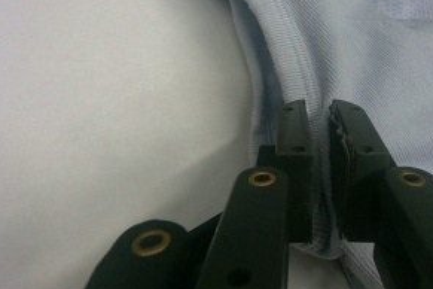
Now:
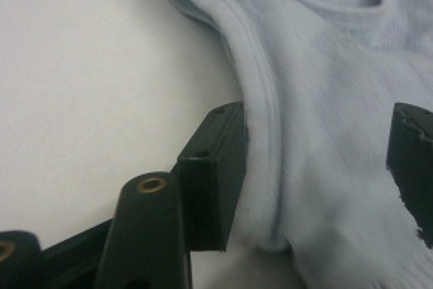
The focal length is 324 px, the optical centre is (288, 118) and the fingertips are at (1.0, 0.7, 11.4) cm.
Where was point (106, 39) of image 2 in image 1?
[117, 2]
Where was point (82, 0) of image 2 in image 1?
out of view
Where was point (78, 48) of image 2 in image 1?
[89, 11]
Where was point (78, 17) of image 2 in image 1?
out of view
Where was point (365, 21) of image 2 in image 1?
out of view
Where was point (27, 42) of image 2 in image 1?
[36, 1]
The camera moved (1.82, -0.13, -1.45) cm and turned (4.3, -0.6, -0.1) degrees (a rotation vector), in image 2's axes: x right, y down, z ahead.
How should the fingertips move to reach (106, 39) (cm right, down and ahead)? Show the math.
In image 1: (117, 2)
Lens distortion: small
With the camera's turn undone = (117, 2) rotated by (-4.3, 0.6, 0.1) degrees = (125, 29)
Parallax in x = 125 - 106 = 19 px
Pixels from centre = 125 - 288 = -163 px
Depth = (focal length * move right - pixels from centre * move ahead) / parallax = (324 * 1.82 - (-163) * (-1.45)) / 19 = (589.68 - 236.35) / 19 = 353.33 / 19 = 18.6 cm
Right of the camera ≈ -10.6 cm
Down from the camera ≈ -4.6 cm
From the fingertips = (right, down, depth) - fingertips = (-10.6, -4.6, 18.6) - (1.0, 0.7, 11.4) = (-11.6, -5.3, 7.2) cm
Between the fingers? no
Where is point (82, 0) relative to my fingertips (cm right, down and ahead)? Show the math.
In image 1: out of view, so can't triangulate
Estimated depth ≈ 19.9 cm
Right of the camera ≈ -12.8 cm
Down from the camera ≈ -7.3 cm
From the fingertips = (right, down, depth) - fingertips = (-12.8, -7.3, 19.9) - (1.0, 0.7, 11.4) = (-13.8, -8.0, 8.5) cm
Between the fingers? no
